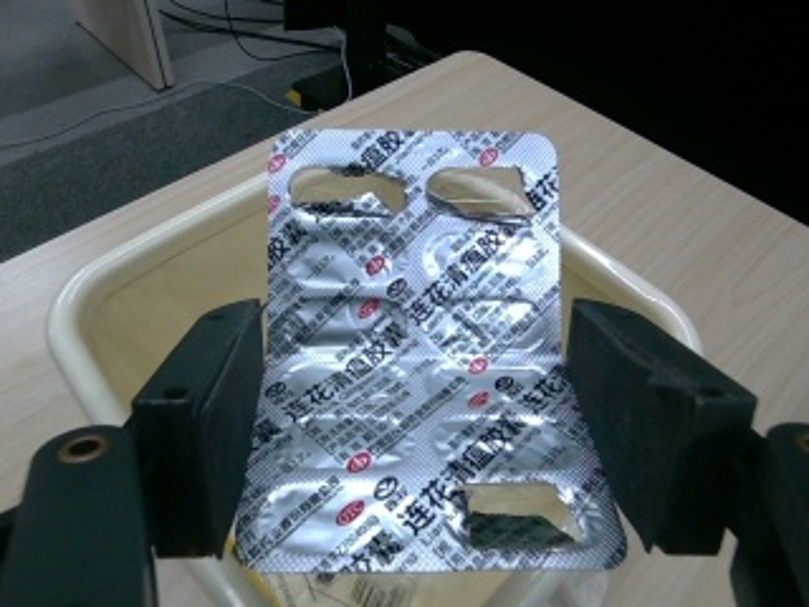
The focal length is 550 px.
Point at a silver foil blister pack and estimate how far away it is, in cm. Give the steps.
Location: (423, 469)
Opposite edges: (431, 132), (431, 570)
Size in the image = 570 - 132 = 438 px
Real size ≈ 7.7 cm
Depth = focal length × real size / size in the image = 550 × 7.7 / 438 = 9.7 cm
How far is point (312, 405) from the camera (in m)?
0.094
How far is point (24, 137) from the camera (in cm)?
145.3
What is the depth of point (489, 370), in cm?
9.8
